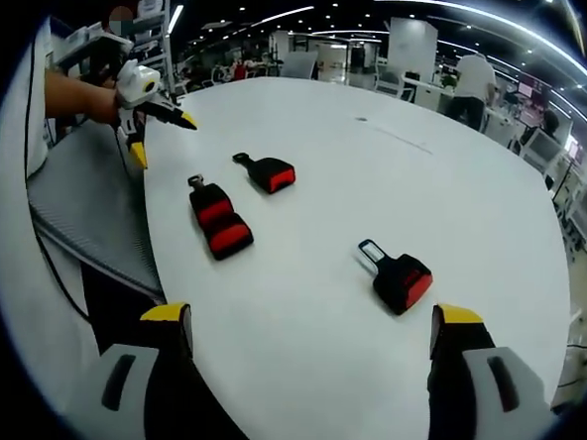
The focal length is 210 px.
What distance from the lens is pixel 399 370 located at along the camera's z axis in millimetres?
137

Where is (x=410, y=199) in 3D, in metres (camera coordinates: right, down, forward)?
(0.201, -0.035, 0.320)

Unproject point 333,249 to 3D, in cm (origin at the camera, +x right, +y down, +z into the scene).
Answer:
(4.8, 3.5, 24.8)

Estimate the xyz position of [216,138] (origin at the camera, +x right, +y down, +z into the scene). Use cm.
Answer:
(-21.0, -22.1, 51.5)

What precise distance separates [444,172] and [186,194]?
562 millimetres

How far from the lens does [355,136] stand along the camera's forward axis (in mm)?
522

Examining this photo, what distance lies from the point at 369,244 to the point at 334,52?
3765mm

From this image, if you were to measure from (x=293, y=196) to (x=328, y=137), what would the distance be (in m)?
0.26

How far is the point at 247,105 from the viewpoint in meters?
0.73

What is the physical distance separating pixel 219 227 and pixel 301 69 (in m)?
1.64

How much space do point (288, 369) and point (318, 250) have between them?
0.14 m

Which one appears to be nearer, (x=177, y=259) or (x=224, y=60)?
(x=177, y=259)

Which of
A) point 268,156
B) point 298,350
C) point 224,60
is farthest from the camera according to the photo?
point 224,60

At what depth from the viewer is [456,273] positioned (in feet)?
0.68

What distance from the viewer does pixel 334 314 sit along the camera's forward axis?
0.614 ft

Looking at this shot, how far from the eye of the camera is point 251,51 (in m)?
3.17

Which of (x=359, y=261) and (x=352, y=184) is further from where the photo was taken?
(x=352, y=184)

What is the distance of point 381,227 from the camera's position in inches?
10.74

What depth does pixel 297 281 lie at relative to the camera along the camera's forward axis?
0.22 m

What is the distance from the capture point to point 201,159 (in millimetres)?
433

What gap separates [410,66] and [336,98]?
3.37 meters

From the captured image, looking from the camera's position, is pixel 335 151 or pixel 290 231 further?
pixel 335 151

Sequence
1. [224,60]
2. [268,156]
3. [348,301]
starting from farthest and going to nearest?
[224,60] > [268,156] > [348,301]
